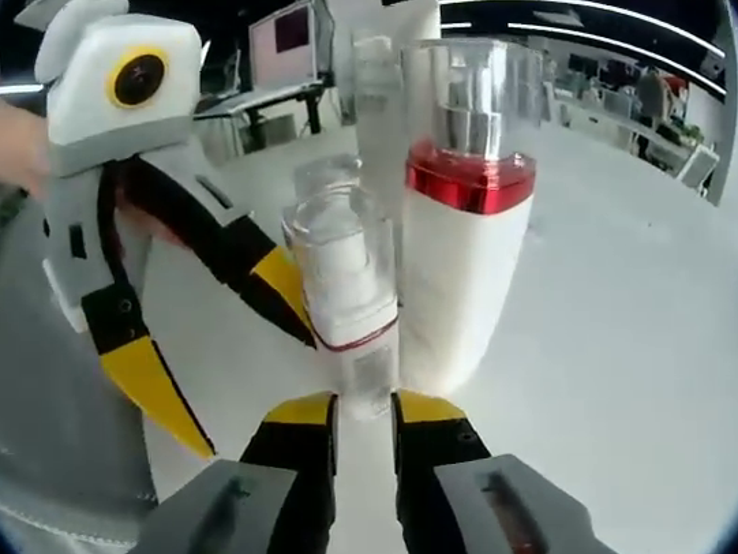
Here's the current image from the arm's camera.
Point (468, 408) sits 5.7 inches from the camera.
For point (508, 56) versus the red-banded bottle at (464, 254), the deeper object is the red-banded bottle at (464, 254).
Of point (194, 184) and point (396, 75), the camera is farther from point (194, 184).
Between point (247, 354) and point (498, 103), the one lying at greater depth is point (247, 354).
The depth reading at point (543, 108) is 53.1 inches.
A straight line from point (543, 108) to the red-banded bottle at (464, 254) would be 77.4 inches long.
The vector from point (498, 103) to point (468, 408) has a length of 5.9 inches.
